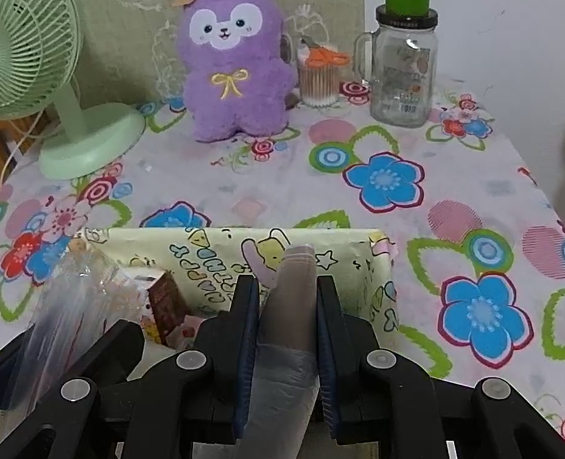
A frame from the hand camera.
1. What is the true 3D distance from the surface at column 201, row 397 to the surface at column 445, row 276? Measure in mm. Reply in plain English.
The distance separating the surface at column 201, row 397 and the surface at column 445, row 276 is roughly 258 mm.
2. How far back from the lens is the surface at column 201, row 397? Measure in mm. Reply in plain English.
The estimated depth of the surface at column 201, row 397 from the camera is 74 mm.
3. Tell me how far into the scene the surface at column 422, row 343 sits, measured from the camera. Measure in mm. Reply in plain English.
Relative to the camera, the surface at column 422, row 343 sits at a depth of 250 mm.
